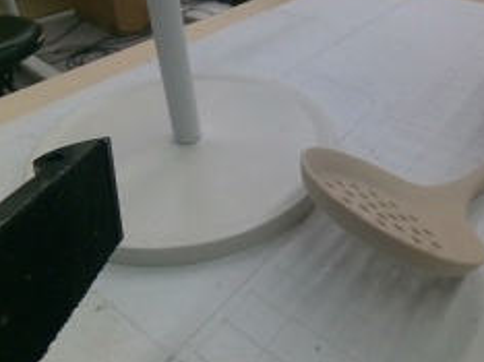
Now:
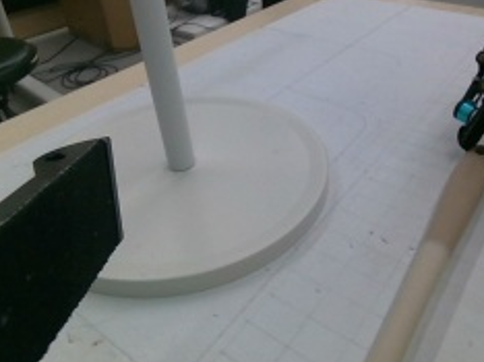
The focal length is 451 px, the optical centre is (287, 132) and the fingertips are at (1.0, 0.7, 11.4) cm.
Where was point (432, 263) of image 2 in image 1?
[439, 243]
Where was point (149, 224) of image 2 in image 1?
[154, 194]
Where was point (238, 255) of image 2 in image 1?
[243, 227]
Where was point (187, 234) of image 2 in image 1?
[191, 206]
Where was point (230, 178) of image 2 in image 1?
[236, 153]
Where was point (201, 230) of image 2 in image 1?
[206, 202]
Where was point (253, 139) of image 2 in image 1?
[260, 116]
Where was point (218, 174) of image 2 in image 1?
[224, 149]
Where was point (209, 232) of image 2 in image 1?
[214, 204]
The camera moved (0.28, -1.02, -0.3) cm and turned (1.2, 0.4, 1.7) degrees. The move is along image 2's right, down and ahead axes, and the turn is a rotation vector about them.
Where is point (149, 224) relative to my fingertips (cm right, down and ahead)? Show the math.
Match in image 1: (154, 194)
Lens distortion: small
With the camera's turn undone = (154, 194) rotated by (-1.2, -0.4, -1.7) degrees = (152, 208)
Parallax in y = 208 - 224 = -16 px
Pixels from centre = 208 - 132 = 76 px
Depth = (focal length * move down - pixels from centre * move ahead) / parallax = (451 * (-1.02) - 76 * (-0.3)) / (-16) = (-460.02 - (-22.8)) / (-16) = -437.22 / (-16) = 27.3 cm
Right of the camera = (x - centre x) * depth / focal length = (149 - 287) * 27.3 / 451 = -8.4 cm
Down from the camera = (y - centre y) * depth / focal length = (224 - 132) * 27.3 / 451 = 5.6 cm
Offset = (right, down, depth) - fingertips = (-8.4, 5.6, 27.3) - (1.0, 0.7, 11.4) = (-9.4, 4.9, 15.9) cm
Would the fingertips close on that exact spot? no
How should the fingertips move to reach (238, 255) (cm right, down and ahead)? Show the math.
Match in image 1: (243, 227)
Lens distortion: small
With the camera's turn undone = (243, 227) rotated by (-1.2, -0.4, -1.7) degrees = (243, 238)
Parallax in y = 238 - 255 = -17 px
Pixels from centre = 238 - 132 = 106 px
Depth = (focal length * move down - pixels from centre * move ahead) / parallax = (451 * (-1.02) - 106 * (-0.3)) / (-17) = (-460.02 - (-31.8)) / (-17) = -428.22 / (-17) = 25.2 cm
Right of the camera = (x - centre x) * depth / focal length = (238 - 287) * 25.2 / 451 = -2.7 cm
Down from the camera = (y - centre y) * depth / focal length = (255 - 132) * 25.2 / 451 = 6.9 cm
Offset = (right, down, depth) - fingertips = (-2.7, 6.9, 25.2) - (1.0, 0.7, 11.4) = (-3.7, 6.2, 13.8) cm
Would the fingertips close on that exact spot? no
